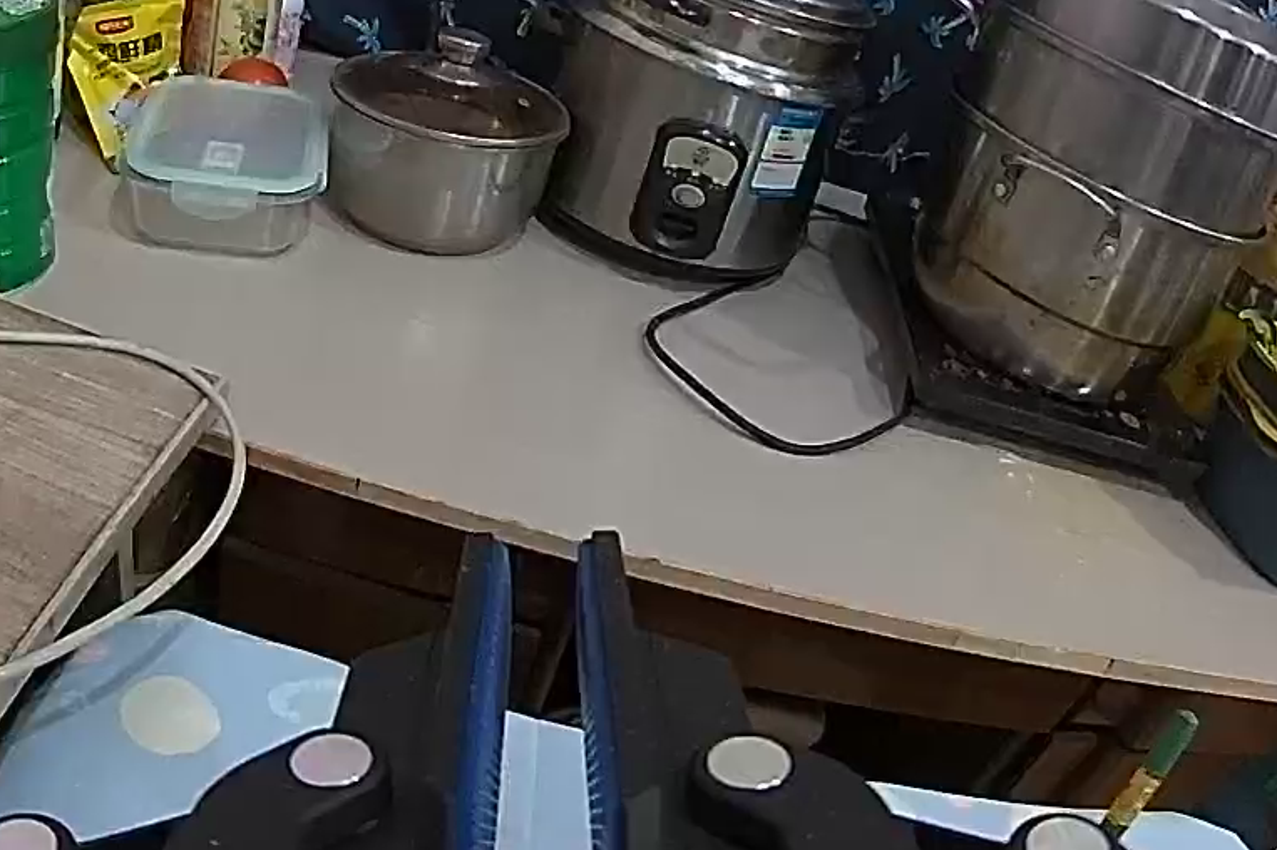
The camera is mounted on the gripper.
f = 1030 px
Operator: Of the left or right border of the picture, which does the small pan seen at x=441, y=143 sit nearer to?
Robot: left
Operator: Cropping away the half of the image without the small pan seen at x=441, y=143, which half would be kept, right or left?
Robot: left
